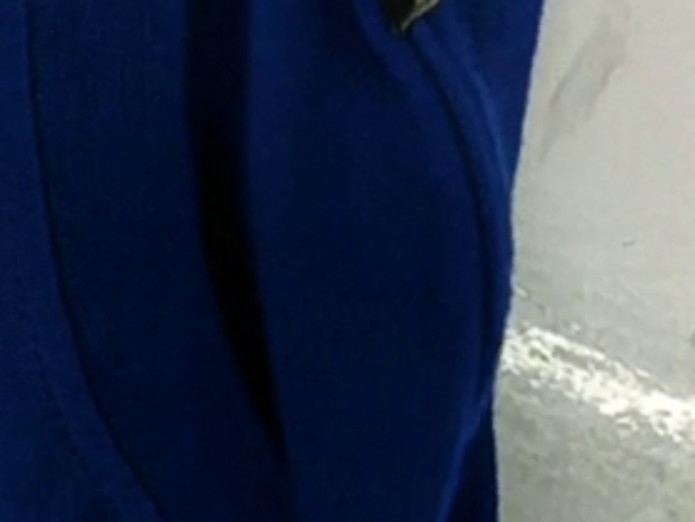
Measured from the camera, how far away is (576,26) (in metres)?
0.10

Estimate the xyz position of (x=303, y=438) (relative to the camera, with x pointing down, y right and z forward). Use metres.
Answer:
(0.019, -0.005, 0.089)

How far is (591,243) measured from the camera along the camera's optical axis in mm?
100

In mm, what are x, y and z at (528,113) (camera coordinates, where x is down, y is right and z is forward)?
(-18, 22, 101)

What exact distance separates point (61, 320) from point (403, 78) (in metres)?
0.05

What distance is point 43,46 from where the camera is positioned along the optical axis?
0.311 feet

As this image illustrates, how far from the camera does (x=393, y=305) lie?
3.46 inches

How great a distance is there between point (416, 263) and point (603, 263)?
0.03m

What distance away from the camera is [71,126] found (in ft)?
0.31

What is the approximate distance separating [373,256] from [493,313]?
1.4 centimetres

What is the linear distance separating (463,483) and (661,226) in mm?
40

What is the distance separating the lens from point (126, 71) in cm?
9.4

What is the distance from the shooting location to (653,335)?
9.9 centimetres

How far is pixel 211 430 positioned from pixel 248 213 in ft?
0.08

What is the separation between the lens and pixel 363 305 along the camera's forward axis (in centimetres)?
8.8

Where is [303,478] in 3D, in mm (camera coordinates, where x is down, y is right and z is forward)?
(23, -5, 88)

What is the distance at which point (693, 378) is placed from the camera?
9.8 centimetres

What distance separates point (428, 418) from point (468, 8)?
0.157 ft
